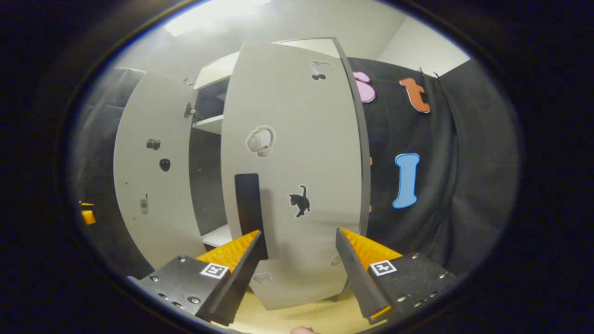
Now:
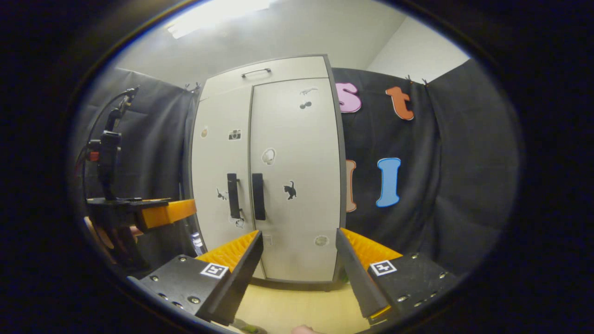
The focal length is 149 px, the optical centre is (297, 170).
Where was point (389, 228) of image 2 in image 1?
[405, 232]
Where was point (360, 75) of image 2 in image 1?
[371, 65]
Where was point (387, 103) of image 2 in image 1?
[402, 94]
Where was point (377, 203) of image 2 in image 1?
[394, 204]
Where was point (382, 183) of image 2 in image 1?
[400, 182]
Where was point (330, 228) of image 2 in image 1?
hidden
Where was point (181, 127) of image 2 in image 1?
hidden
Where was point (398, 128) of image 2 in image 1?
[415, 121]
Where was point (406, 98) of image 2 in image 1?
[421, 90]
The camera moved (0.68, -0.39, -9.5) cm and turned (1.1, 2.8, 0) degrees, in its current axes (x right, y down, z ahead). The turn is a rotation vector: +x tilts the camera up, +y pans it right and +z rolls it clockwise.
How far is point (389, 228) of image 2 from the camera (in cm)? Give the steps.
Same point in image 1: (405, 232)
Lens distortion: too large to triangulate
Depth by eye ≈ 73.2 cm
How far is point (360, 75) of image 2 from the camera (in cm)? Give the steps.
Same point in image 1: (371, 65)
Lens distortion: too large to triangulate
Depth by eye ≈ 72.8 cm
